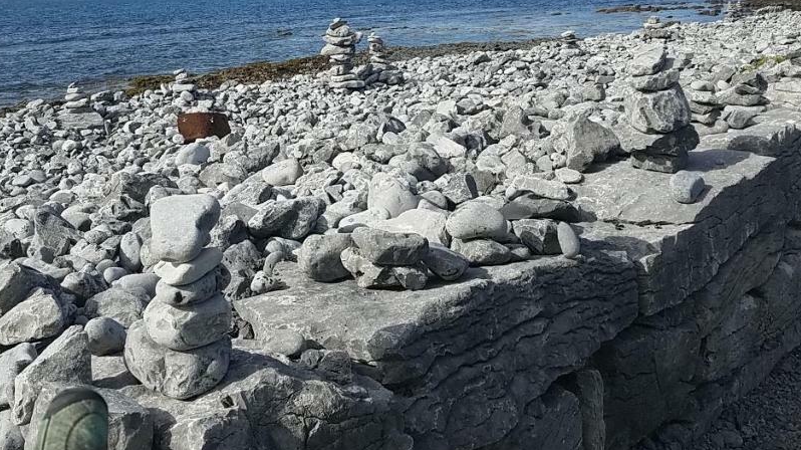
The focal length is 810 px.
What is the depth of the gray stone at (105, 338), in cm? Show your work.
Edges: (84, 331), (126, 331)
Actual span ≈ 25.5 cm
Apparent span = 126 − 84 = 42 px
Depth = focal length × actual span ÷ apparent span = 810 × 25.5 ÷ 42 = 491.8 cm
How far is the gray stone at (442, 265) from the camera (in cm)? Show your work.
Edges: (425, 250), (467, 272)
Actual span ≈ 31.7 cm
Apparent span = √((467 − 425)² + (272 − 250)²) = 47 px
Depth = focal length × actual span ÷ apparent span = 810 × 31.7 ÷ 47 = 546.3 cm
